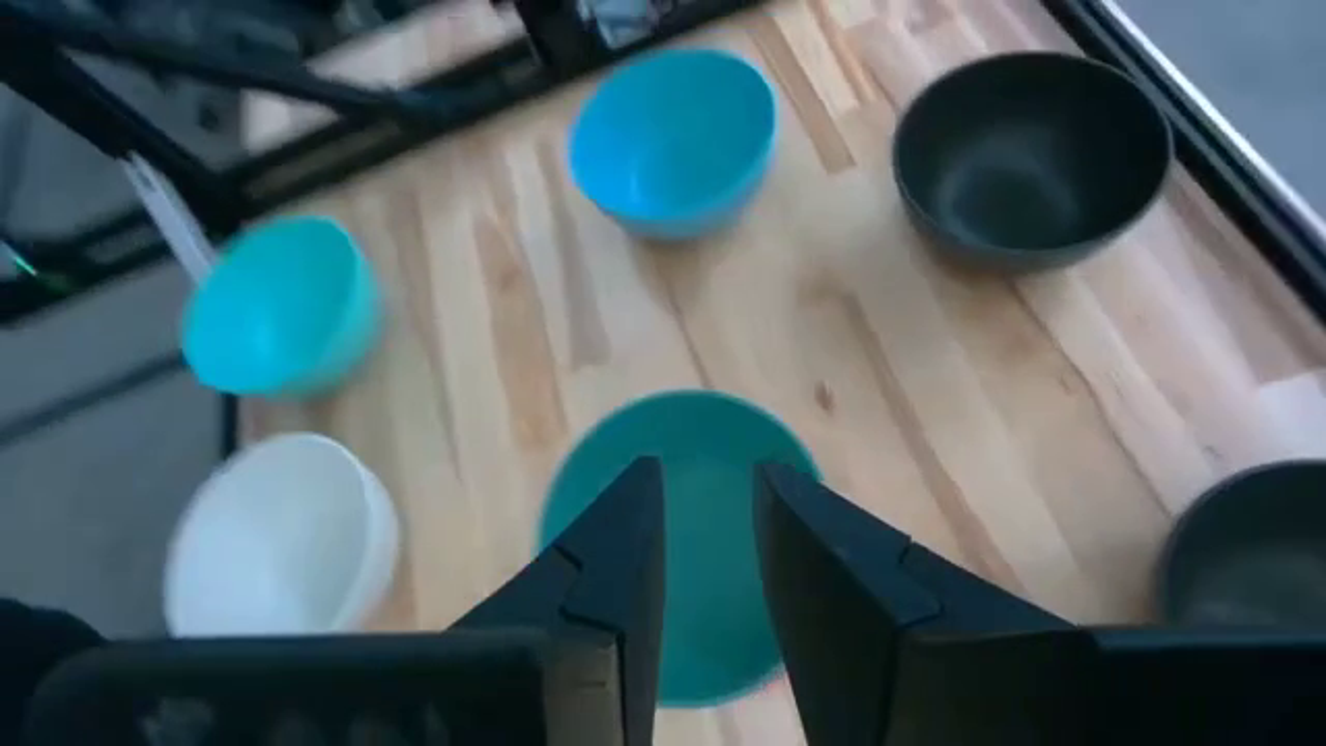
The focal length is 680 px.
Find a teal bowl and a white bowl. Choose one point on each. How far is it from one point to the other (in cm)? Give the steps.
Teal bowl: at (282, 313), depth ~ 55.2 cm
White bowl: at (286, 531), depth ~ 48.2 cm
Offset in the image plane ~ 16.7 cm
Depth offset = 55.2 - 48.2 = 7.0 cm
Distance = sqrt(offset in the image plane**2 + depth offset**2) = sqrt(16.7**2 + 7.0**2) = 18.1 cm
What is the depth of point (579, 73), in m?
0.61
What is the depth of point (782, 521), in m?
0.09
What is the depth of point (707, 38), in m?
0.60
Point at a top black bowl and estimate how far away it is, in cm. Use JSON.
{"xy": [1032, 148], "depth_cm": 43.8}
